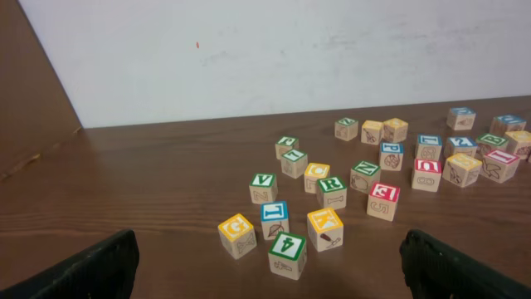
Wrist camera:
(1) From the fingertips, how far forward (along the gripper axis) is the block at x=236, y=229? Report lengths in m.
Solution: The block at x=236, y=229: 0.153 metres.
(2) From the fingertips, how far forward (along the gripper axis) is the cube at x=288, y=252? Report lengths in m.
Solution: The cube at x=288, y=252: 0.118 metres.
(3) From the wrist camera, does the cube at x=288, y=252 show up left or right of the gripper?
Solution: The cube at x=288, y=252? right.
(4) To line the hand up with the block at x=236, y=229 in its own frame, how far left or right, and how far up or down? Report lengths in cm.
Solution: The gripper should go 3.3 centimetres left and 13.3 centimetres down.
